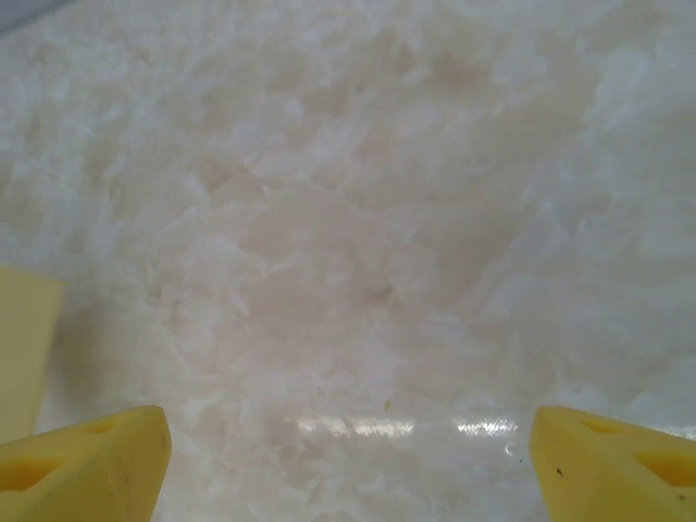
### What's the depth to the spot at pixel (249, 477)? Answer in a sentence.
Seen from the camera, the spot at pixel (249, 477) lies at a depth of 21.3 cm.

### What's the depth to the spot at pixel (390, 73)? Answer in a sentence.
Seen from the camera, the spot at pixel (390, 73) lies at a depth of 25.5 cm.

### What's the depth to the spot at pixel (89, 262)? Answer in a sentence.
Seen from the camera, the spot at pixel (89, 262) lies at a depth of 30.2 cm.

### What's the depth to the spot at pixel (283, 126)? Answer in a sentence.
Seen from the camera, the spot at pixel (283, 126) lies at a depth of 27.3 cm.

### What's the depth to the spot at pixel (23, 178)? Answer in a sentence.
Seen from the camera, the spot at pixel (23, 178) lies at a depth of 36.2 cm.

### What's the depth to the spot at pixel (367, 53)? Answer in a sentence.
Seen from the camera, the spot at pixel (367, 53) lies at a depth of 26.7 cm.

